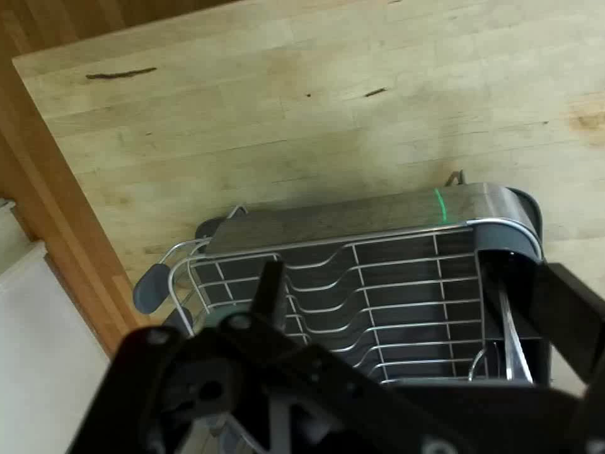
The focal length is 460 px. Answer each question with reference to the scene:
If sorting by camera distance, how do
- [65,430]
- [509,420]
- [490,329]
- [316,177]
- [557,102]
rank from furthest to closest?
[65,430]
[316,177]
[557,102]
[490,329]
[509,420]

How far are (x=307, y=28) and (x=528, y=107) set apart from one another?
8.78 inches

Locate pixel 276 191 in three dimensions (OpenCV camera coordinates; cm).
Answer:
(-3.0, -4.1, 53.7)

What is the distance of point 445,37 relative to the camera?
41.6cm

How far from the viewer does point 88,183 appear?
1.921 ft

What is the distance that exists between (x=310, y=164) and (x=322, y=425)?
440 mm

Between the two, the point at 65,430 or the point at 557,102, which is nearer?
the point at 557,102

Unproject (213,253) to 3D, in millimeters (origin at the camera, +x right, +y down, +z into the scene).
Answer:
(-84, 25, 442)

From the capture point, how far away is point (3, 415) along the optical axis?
175.6 cm

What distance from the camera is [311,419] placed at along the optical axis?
0.304ft

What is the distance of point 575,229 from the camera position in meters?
0.491

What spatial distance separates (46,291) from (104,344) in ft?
1.396

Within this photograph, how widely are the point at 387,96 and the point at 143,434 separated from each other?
1.390 ft

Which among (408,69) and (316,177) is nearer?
(408,69)

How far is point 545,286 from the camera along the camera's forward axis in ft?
0.486

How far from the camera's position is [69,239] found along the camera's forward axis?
1.957 meters

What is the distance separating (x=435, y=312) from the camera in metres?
0.525

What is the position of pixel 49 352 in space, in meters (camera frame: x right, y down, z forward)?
(-1.063, 0.527, 1.991)

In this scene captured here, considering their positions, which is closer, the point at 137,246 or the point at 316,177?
the point at 316,177

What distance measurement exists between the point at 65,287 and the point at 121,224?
1746mm

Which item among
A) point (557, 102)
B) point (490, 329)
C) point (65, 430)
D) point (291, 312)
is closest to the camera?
point (490, 329)

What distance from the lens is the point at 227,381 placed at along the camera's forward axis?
0.115 meters

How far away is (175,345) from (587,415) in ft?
0.269
